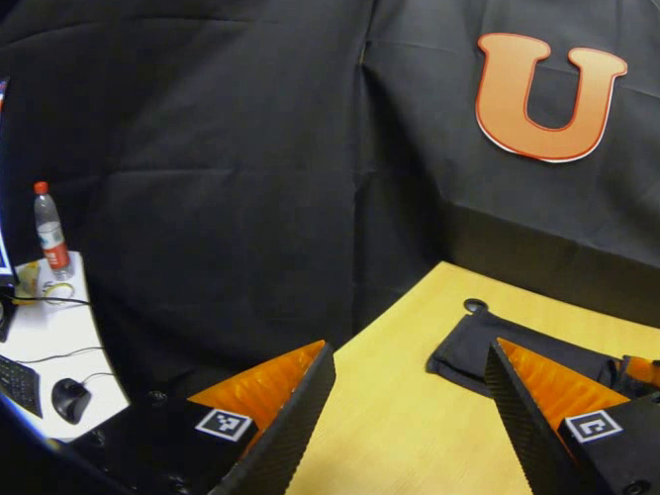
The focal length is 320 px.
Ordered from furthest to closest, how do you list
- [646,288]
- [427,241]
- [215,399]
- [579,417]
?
[427,241] → [646,288] → [215,399] → [579,417]

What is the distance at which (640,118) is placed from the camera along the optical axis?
0.300 meters

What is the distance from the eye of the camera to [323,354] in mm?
138

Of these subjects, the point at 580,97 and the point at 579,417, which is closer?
the point at 579,417

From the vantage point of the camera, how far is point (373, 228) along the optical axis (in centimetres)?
77.8

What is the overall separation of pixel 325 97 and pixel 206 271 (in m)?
0.491

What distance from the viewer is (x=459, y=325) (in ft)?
1.737

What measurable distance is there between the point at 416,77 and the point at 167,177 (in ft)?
1.790

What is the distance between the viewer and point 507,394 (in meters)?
0.099

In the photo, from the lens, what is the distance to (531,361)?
105 millimetres

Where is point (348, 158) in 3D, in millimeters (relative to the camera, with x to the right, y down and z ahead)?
(36, -226, 691)

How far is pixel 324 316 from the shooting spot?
856mm

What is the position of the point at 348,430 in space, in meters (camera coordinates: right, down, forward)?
(0.005, 0.279, 0.364)

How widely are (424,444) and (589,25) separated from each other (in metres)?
0.849

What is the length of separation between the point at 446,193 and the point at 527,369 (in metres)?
0.578

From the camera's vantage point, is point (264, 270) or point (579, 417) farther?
point (264, 270)

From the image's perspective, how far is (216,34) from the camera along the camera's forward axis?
1.431 feet

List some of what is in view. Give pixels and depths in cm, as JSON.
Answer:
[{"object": "jeans", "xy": [471, 348], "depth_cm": 47.4}]
